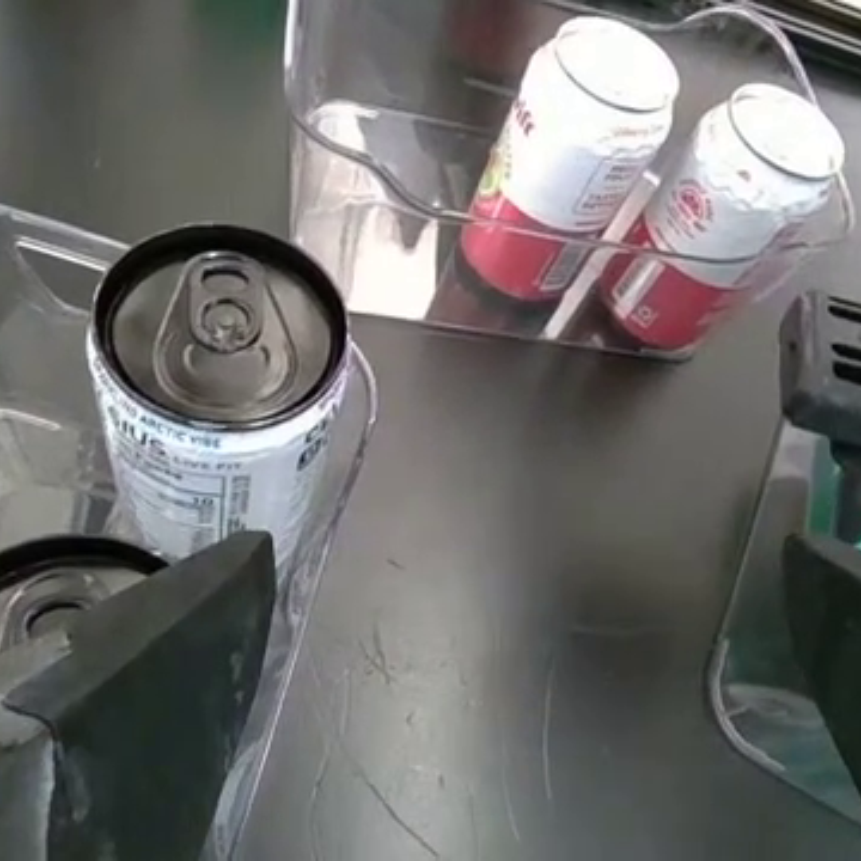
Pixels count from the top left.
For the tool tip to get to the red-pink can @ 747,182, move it 11.0 cm to the right, 4.0 cm up and 24.1 cm forward.
